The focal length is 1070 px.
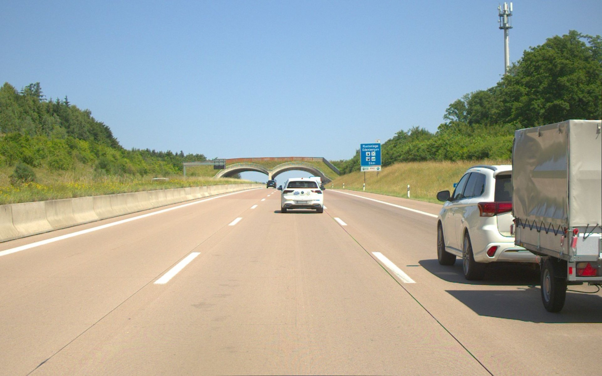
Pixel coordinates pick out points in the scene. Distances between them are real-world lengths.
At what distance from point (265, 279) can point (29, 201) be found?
13.3 m

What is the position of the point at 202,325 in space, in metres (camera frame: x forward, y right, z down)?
(10.81, -0.97, 1.41)

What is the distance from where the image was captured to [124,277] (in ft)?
51.6

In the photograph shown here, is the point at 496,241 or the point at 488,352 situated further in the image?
the point at 496,241

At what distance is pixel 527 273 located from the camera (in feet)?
46.1

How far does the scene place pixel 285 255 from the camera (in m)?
19.8

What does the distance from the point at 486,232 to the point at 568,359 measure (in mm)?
5616

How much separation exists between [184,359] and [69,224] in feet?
71.3

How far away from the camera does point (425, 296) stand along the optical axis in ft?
44.0

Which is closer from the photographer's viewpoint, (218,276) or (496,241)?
(496,241)

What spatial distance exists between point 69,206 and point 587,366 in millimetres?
23946

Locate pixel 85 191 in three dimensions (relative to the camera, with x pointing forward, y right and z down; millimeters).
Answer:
(33852, -6718, 226)

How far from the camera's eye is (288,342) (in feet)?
31.7

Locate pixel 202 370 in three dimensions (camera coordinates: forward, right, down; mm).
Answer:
(8304, -746, 1430)

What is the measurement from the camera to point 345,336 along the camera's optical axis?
33.2 feet

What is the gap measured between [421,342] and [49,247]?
13.6 metres

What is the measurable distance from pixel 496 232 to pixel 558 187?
8.46ft

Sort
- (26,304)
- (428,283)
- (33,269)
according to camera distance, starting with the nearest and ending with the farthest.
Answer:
(26,304) < (428,283) < (33,269)

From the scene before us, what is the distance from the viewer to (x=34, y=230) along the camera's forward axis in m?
26.1

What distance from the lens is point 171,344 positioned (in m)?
9.57

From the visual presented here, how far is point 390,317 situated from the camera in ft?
37.5

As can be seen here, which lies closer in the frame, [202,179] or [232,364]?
[232,364]

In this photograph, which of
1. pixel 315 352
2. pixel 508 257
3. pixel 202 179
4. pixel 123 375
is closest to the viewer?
pixel 123 375
